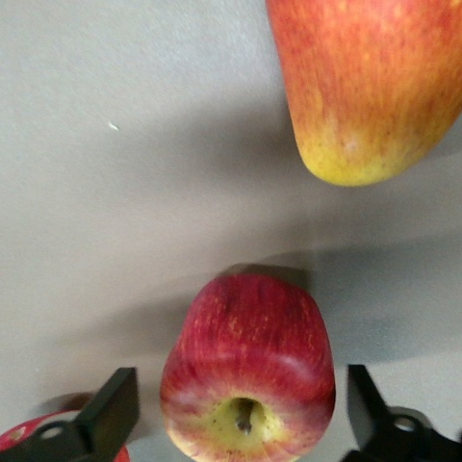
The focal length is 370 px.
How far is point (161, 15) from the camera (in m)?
0.135
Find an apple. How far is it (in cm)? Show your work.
Position in the image: (248, 382)
Edges: (164, 367), (332, 367)
Apparent size = 332 - 164 = 168 px
Actual size ≈ 6.1 cm
Distance = focal length * actual size / apparent size = 370 * 6.1 / 168 = 13.4 cm
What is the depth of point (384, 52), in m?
0.091
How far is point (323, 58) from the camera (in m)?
0.098
